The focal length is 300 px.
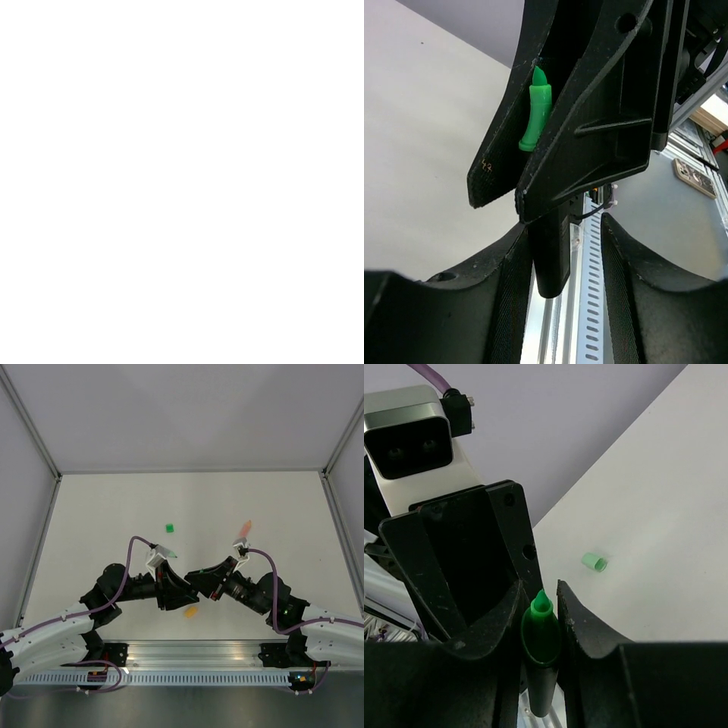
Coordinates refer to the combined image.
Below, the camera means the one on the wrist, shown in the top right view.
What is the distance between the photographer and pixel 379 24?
529mm

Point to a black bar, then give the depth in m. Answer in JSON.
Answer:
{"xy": [549, 261], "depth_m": 0.130}

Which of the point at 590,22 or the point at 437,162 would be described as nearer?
the point at 590,22

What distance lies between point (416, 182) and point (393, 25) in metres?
0.340

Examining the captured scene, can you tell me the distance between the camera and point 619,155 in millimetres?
145

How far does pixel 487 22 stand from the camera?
2.162 ft

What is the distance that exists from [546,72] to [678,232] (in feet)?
1.917

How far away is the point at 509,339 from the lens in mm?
88

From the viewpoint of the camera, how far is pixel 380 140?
0.395 meters

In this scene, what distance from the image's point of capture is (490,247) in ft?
0.344

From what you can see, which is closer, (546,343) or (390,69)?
(546,343)

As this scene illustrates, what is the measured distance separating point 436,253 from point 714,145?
3.471 ft

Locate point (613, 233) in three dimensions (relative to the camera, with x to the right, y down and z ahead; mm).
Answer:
(28, 21, 118)

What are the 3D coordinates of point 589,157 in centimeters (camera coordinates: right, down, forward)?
(1.8, -1.0, 12.4)

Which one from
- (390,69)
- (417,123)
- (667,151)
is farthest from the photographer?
(667,151)

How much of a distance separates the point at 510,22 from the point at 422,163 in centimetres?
41.5

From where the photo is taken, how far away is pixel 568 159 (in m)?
0.109

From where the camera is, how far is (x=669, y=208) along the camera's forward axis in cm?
64.9
